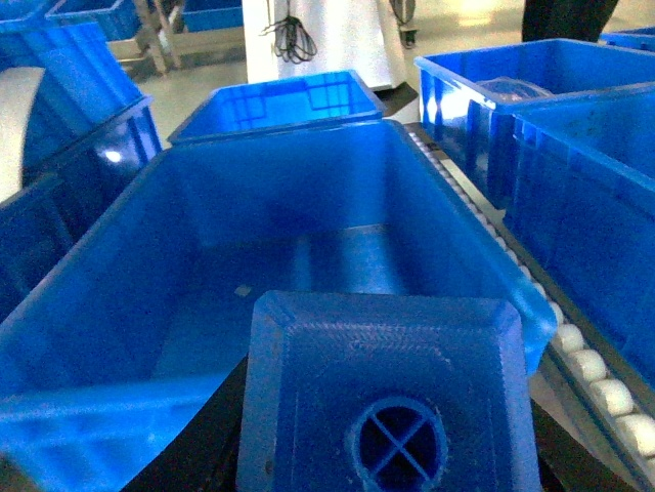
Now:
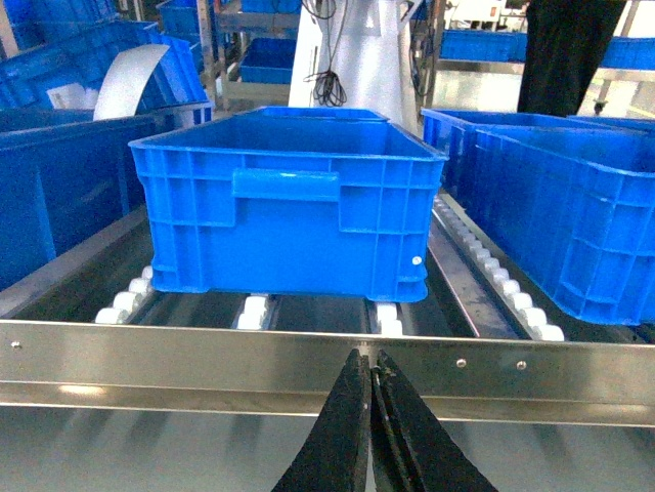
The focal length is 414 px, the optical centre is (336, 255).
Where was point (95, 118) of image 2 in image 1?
out of view
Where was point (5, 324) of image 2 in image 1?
out of view
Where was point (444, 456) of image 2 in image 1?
on the gripper
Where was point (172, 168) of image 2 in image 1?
[36, 432]
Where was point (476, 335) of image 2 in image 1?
out of view
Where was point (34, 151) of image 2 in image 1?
out of view
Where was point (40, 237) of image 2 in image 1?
out of view
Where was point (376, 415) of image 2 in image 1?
on the gripper
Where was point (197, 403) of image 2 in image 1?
out of view
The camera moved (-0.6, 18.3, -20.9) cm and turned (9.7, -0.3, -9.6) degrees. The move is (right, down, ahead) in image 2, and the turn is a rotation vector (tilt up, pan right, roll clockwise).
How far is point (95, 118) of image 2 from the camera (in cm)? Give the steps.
Match in image 1: out of view, so can't triangulate
Depth by eye ≈ 74.1 cm
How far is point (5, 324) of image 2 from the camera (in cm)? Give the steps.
Match in image 1: out of view, so can't triangulate
Depth by eye ≈ 36.9 cm
